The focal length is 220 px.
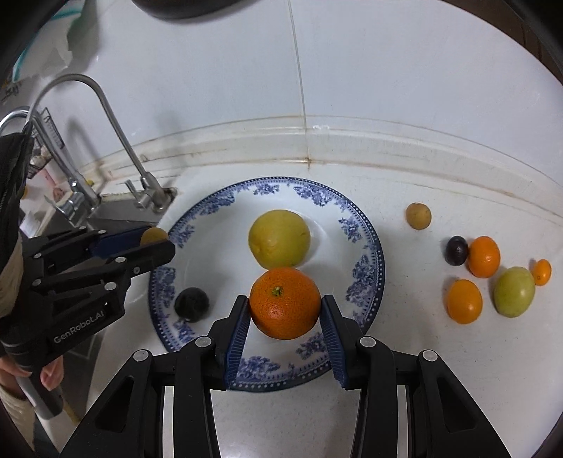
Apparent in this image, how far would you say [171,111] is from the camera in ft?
0.850

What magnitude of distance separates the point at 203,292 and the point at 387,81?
28.8cm

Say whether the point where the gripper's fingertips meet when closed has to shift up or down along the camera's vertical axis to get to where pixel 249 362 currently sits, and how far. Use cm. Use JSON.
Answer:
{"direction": "down", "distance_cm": 4.9}

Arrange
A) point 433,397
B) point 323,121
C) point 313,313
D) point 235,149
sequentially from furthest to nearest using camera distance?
1. point 235,149
2. point 323,121
3. point 313,313
4. point 433,397

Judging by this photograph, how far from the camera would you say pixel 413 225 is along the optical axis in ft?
0.619

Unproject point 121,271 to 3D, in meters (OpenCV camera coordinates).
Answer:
(-0.090, 0.016, 0.094)

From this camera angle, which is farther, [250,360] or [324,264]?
[324,264]

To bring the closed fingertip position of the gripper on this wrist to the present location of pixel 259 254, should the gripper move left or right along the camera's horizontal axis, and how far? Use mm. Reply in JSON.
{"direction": "left", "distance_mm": 20}

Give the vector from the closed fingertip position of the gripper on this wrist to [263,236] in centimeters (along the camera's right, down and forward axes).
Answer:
(-1.7, -4.1, 3.1)

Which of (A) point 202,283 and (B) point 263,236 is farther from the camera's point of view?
(A) point 202,283

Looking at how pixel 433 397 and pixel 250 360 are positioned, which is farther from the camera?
pixel 250 360

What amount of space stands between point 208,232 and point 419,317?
21.8 cm

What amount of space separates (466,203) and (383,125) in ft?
0.488

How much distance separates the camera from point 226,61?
0.189 m

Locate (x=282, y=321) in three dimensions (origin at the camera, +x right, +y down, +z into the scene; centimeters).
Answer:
(-0.1, 3.8, 10.0)

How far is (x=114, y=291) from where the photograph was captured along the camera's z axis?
8.0cm

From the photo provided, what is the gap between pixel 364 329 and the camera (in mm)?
135

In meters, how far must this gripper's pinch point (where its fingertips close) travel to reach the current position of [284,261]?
0.038

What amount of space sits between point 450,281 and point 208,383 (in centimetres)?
20.4

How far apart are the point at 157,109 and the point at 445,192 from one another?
44.0 cm

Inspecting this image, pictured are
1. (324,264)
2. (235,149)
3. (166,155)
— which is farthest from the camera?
(166,155)

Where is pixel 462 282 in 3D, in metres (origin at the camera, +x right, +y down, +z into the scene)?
(0.144, 0.032, 0.130)

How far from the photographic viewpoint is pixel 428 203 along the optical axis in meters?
0.213

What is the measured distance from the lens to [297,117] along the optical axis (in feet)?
0.805

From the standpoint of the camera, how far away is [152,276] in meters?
0.185

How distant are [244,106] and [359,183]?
0.180 metres

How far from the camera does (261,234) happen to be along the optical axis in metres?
0.161
